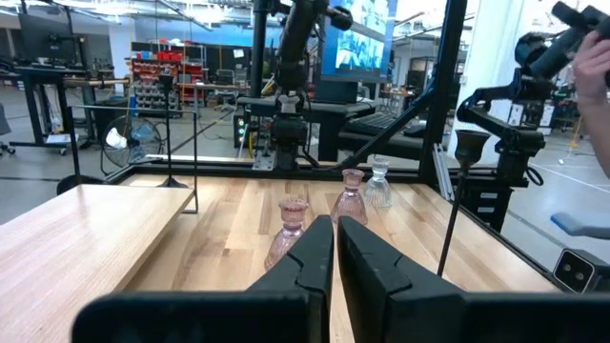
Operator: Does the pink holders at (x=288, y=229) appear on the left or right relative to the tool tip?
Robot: Left, no doubt.
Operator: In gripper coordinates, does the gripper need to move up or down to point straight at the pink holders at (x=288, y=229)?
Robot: Move down.
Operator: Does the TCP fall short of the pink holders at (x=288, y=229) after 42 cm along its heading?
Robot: no
